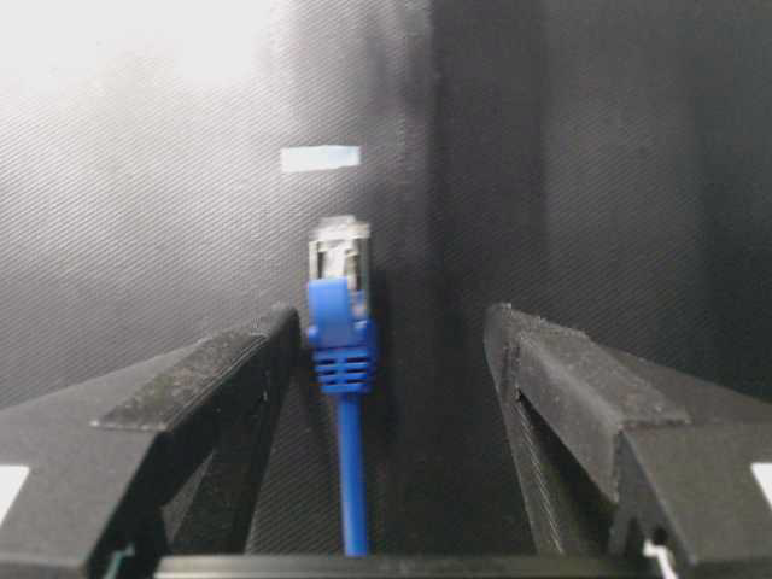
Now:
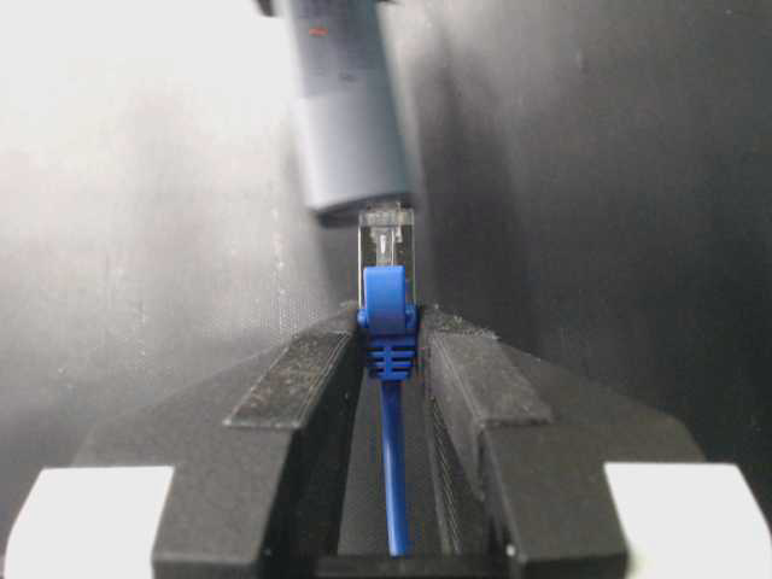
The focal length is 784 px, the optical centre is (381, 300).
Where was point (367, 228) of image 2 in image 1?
moved
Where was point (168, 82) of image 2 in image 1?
out of view
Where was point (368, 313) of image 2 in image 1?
moved
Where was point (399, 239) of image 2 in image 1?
moved
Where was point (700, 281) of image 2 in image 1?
out of view
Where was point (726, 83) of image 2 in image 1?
out of view
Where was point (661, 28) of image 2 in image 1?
out of view
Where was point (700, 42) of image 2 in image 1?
out of view
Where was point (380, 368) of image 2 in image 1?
moved
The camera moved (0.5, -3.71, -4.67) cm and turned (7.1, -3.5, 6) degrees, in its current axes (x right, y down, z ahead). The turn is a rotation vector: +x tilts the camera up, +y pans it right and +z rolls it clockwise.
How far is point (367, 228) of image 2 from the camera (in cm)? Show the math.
Same point in image 1: it moved, so can't triangulate
Depth ≈ 15.7 cm
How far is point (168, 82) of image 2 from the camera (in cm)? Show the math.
Same point in image 1: out of view, so can't triangulate
Depth ≈ 22.0 cm
